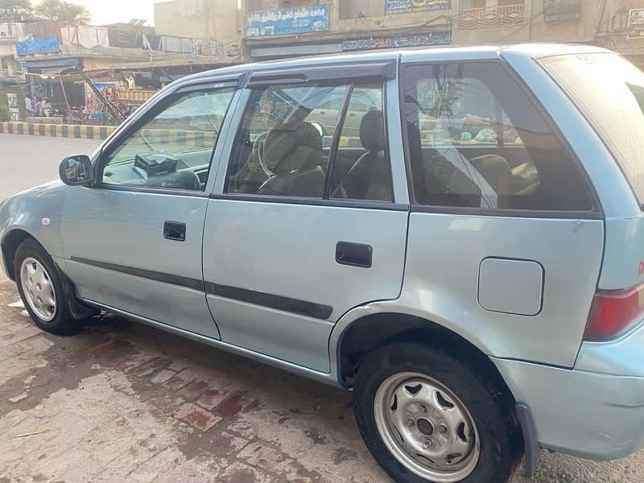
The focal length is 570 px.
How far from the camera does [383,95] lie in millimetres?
2309

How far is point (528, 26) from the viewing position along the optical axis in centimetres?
2209

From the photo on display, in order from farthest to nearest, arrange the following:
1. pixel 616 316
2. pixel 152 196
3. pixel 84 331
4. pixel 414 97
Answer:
pixel 84 331
pixel 152 196
pixel 414 97
pixel 616 316

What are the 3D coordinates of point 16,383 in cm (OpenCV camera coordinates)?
(-181, 84, 336)

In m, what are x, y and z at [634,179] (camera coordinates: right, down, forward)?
(1.05, -0.21, 1.91)

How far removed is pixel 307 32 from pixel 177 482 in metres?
27.0

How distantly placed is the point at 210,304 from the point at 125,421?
760mm

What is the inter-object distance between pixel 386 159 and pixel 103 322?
287cm

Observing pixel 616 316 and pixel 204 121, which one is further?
pixel 204 121

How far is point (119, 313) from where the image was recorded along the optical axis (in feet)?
11.5

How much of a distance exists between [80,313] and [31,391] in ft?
2.26

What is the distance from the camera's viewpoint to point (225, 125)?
2.83 m

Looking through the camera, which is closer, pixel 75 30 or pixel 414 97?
pixel 414 97

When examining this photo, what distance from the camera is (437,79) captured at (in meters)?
2.19

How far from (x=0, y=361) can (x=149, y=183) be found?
1611 mm

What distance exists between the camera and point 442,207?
211 cm

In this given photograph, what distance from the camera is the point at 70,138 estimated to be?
19.5 meters

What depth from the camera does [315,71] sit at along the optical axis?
2.55 meters

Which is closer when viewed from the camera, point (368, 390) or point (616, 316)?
point (616, 316)

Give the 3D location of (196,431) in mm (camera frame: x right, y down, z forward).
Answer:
(-634, 954, 2861)

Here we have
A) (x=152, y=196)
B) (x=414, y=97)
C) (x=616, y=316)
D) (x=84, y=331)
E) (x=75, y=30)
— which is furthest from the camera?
(x=75, y=30)

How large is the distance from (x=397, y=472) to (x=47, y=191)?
277 centimetres

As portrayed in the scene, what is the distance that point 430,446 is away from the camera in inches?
92.9
